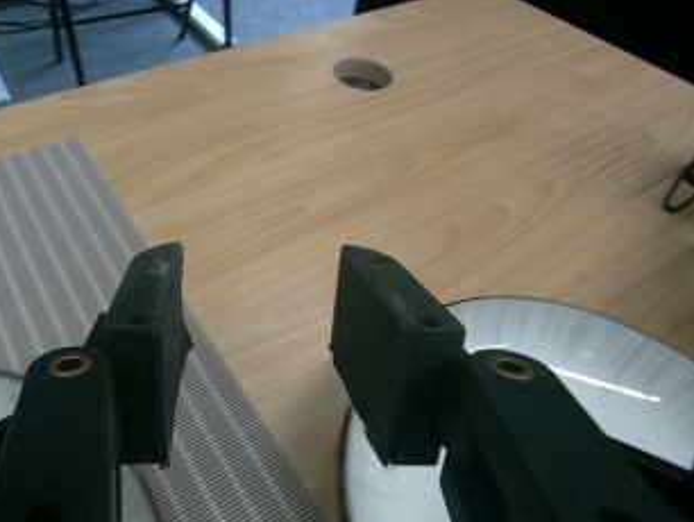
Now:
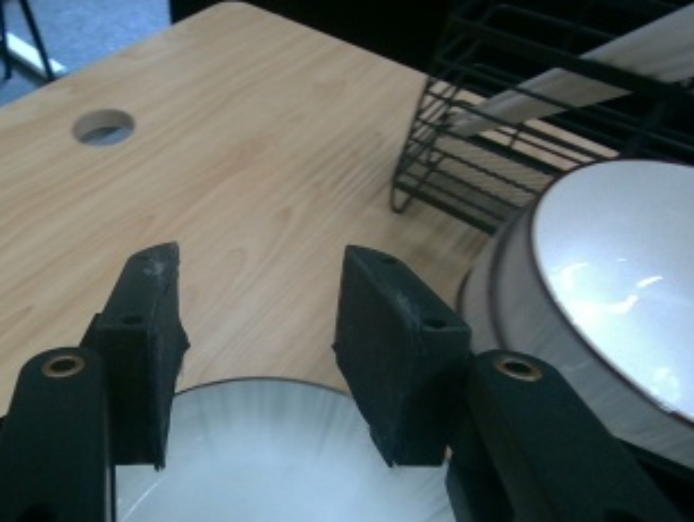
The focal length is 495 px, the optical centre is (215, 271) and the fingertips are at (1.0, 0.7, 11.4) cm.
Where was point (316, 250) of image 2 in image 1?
[580, 225]
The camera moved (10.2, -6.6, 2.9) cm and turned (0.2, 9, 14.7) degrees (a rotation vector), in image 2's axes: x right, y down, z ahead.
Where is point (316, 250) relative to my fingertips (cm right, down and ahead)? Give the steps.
Same point in image 1: (580, 225)
Lens distortion: small
With the camera's turn undone = (580, 225) rotated by (-0.2, -9, -14.7) degrees = (452, 157)
Shift in x = 452 − 316 = 136 px
Pixels from centre = 452 − 215 = 237 px
Depth = (focal length × move right − pixels from centre × move ahead) ÷ shift = (495 × 10.2 − 237 × 2.9) ÷ 136 = (5049 − 687.3) ÷ 136 = 4361.7 ÷ 136 = 32.1 cm
Right of the camera = (x − centre x) × depth ÷ focal length = (316 − 215) × 32.1 ÷ 495 = 6.5 cm
Down from the camera = (y − centre y) × depth ÷ focal length = (250 − 271) × 32.1 ÷ 495 = -1.4 cm
Offset = (right, down, depth) − fingertips = (6.5, -1.4, 32.1) − (1.0, 0.7, 11.4) = (5.5, -2.1, 20.7) cm
Between the fingers? no
